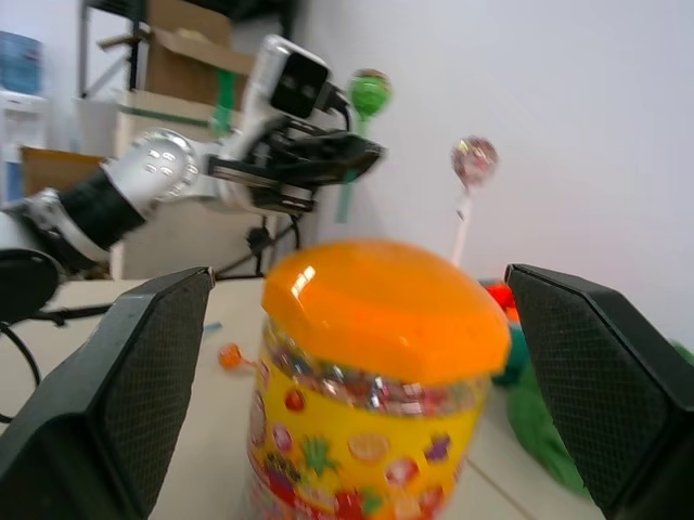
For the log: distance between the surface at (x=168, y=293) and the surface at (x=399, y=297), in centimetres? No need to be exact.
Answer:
My estimate is 16 centimetres.
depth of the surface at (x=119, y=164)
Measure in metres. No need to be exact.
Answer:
The camera is 0.33 metres from the surface at (x=119, y=164).
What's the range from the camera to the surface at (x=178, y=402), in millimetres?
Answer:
79 millimetres from the camera.
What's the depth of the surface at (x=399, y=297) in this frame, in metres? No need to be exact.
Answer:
It's roughly 0.22 metres from the lens.
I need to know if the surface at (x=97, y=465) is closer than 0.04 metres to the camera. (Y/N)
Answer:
N
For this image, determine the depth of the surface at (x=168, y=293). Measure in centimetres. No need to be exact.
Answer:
It's roughly 8 centimetres from the lens.
